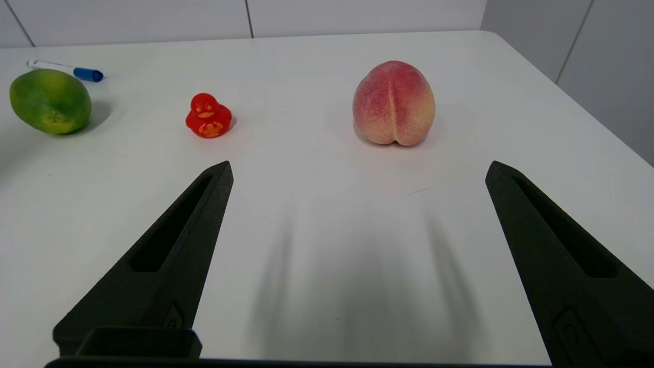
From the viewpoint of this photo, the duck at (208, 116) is 30.9 cm away.
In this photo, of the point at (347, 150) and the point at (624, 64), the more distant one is the point at (624, 64).
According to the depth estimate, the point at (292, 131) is 33.3 cm from the camera.
